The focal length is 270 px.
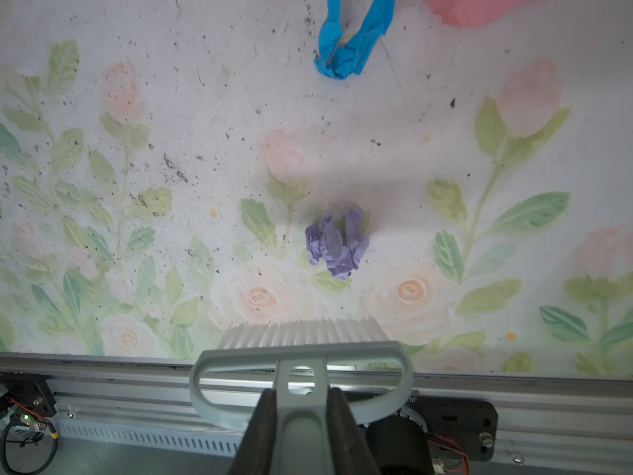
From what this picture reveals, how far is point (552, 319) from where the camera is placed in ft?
0.797

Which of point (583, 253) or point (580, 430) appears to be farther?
point (580, 430)

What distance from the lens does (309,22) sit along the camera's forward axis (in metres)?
0.209

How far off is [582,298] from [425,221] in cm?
14.4

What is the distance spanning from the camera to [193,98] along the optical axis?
9.21 inches

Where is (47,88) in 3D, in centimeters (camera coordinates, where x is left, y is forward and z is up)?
(26.0, 25.0, 13.4)

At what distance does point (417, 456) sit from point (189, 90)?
32.4cm

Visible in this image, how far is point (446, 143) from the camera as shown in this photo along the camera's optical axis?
0.217 m

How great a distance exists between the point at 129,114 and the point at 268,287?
0.663 ft

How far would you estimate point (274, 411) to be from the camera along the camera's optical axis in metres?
0.074

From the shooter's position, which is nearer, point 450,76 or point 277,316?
point 450,76

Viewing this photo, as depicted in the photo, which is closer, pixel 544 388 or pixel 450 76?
pixel 450 76

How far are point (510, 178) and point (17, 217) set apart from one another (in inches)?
20.15

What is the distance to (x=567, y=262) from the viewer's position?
22.9 centimetres

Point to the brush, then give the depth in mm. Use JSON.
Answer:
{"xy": [302, 345], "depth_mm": 120}

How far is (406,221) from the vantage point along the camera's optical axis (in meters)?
0.238

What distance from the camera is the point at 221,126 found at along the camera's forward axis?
0.779 ft

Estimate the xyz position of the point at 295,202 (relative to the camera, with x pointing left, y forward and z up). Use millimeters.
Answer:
(20, 247, 29)
